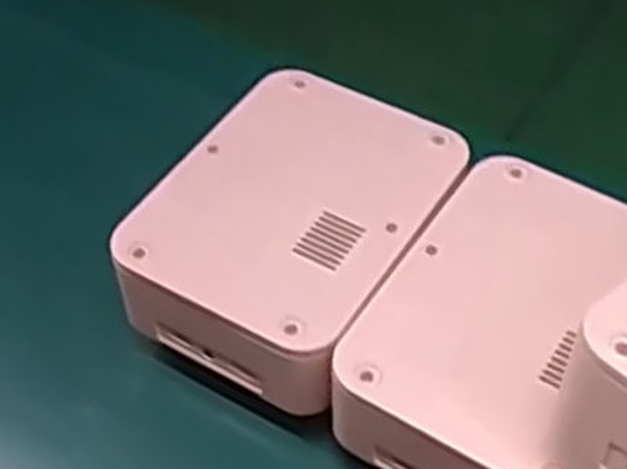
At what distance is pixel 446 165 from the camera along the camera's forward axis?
404mm

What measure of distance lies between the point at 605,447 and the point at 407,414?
0.069 metres

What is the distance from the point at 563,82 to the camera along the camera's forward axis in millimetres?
505

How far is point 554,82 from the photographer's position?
0.505m

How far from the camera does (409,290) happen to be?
366 millimetres

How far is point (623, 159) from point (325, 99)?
0.148m

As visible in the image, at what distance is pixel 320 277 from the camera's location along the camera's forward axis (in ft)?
1.208

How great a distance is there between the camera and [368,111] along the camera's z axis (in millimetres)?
428

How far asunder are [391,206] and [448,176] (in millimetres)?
27

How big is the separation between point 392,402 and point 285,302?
0.053 metres

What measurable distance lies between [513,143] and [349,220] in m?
0.137

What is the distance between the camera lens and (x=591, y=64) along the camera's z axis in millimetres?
507

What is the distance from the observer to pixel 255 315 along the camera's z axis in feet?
1.167

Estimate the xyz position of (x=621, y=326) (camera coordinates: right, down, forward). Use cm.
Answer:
(8.3, 2.5, 27.9)

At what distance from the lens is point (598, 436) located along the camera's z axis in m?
0.289

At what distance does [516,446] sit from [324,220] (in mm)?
112

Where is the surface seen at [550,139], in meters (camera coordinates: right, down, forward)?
(0.113, -0.045, 0.488)

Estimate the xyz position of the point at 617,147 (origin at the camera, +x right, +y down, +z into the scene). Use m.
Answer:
(0.143, -0.041, 0.483)
